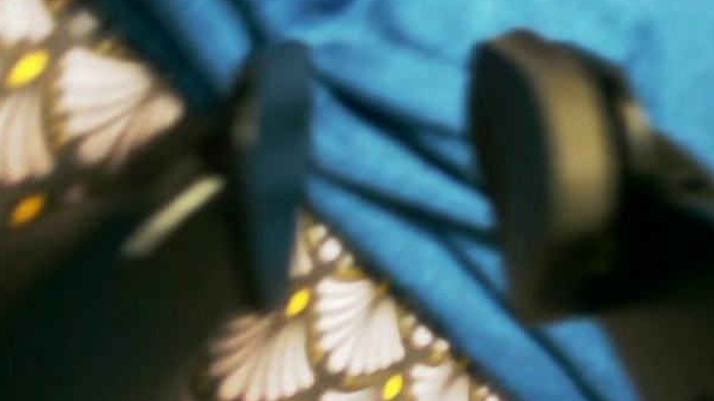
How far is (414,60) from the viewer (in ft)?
0.555

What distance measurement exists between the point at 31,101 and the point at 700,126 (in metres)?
0.257

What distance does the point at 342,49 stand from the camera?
0.159 m

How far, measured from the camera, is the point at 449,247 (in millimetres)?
181

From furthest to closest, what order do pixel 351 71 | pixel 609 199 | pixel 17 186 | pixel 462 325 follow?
pixel 462 325 > pixel 351 71 > pixel 17 186 > pixel 609 199

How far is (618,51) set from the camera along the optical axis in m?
0.231

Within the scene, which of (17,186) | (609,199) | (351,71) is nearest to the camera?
(609,199)

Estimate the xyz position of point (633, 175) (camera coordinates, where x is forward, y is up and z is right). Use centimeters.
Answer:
(8.4, 0.3, 3.7)

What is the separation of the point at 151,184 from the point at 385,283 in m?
0.099

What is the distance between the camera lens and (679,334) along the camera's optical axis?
7.9cm

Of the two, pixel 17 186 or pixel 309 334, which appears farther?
pixel 309 334

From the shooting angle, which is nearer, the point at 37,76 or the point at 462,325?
the point at 37,76

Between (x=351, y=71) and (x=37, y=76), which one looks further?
(x=351, y=71)

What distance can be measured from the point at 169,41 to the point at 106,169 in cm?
2.9

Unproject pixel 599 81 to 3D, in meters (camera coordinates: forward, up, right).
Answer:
(0.088, 0.017, 0.034)

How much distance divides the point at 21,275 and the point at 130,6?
3.12 inches

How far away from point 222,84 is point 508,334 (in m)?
0.111

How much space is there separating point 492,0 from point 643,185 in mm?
121

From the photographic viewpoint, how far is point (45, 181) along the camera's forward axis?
0.129 metres

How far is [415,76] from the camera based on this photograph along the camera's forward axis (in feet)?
0.554

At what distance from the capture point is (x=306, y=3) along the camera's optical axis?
0.489 feet

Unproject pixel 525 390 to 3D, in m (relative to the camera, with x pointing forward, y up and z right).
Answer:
(0.199, -0.056, 0.051)

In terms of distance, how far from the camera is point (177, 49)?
137 millimetres
